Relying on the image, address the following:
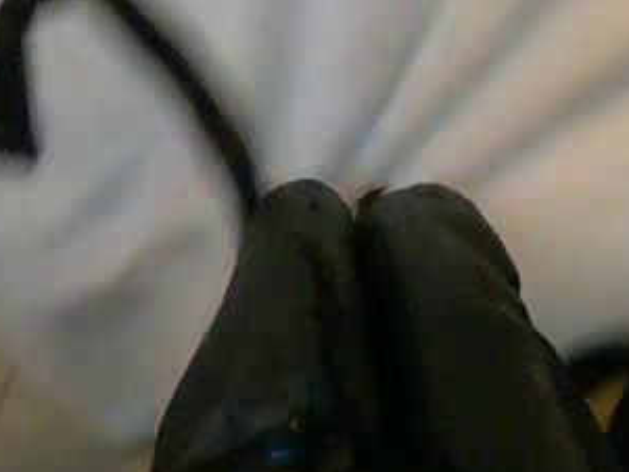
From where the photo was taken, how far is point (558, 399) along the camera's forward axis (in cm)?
6.5

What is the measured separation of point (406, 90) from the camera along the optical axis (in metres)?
0.11

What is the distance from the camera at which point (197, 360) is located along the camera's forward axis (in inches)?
2.75

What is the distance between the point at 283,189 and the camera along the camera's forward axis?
91 mm
